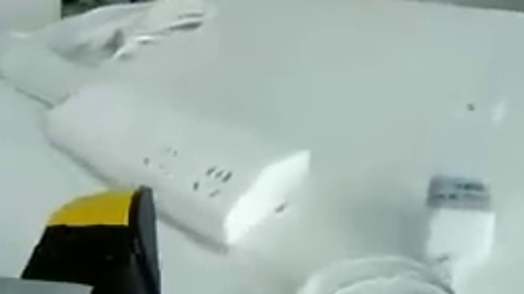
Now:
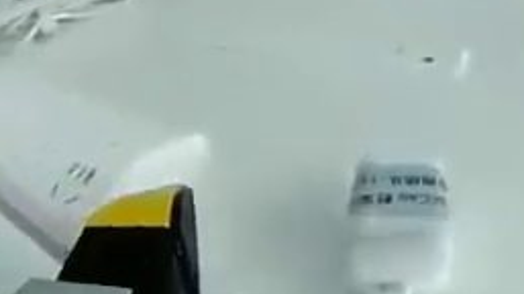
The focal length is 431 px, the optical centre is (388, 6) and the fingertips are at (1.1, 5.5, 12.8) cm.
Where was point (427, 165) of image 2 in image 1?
[479, 180]
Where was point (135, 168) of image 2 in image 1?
[263, 174]
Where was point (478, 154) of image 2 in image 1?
[512, 178]
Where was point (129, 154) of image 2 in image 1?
[256, 162]
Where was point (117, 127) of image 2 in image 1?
[240, 141]
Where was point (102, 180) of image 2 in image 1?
[239, 181]
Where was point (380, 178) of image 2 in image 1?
[448, 184]
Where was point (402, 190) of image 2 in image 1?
[463, 192]
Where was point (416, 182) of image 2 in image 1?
[472, 188]
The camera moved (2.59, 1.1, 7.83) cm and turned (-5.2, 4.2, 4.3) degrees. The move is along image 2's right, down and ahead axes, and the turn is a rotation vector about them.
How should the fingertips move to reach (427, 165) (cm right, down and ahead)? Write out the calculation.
Same point in image 1: (479, 180)
Lens distortion: too large to triangulate
Depth: about 15.1 cm
Right of the camera: about 1.4 cm
Down from the camera: about 5.9 cm
Offset = (right, down, depth) - fingertips = (1.4, 5.9, 15.1) - (1.1, 5.5, 12.8) = (0.3, 0.4, 2.3) cm
Between the fingers? no
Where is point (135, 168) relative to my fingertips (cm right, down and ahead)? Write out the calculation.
Same point in image 1: (263, 174)
Lens distortion: too large to triangulate
Depth: about 15.0 cm
Right of the camera: about -10.7 cm
Down from the camera: about 6.8 cm
Offset = (right, down, depth) - fingertips = (-10.7, 6.8, 15.0) - (1.1, 5.5, 12.8) = (-11.8, 1.3, 2.2) cm
Between the fingers? no
